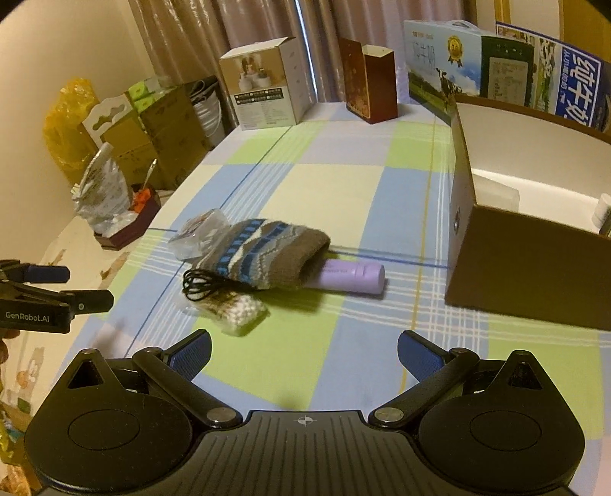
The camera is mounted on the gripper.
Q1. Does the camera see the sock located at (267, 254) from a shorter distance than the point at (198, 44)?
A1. yes

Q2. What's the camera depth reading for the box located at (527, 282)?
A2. 18.1cm

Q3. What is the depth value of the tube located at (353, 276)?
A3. 26.5cm

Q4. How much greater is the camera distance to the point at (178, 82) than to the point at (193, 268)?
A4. 115.1cm

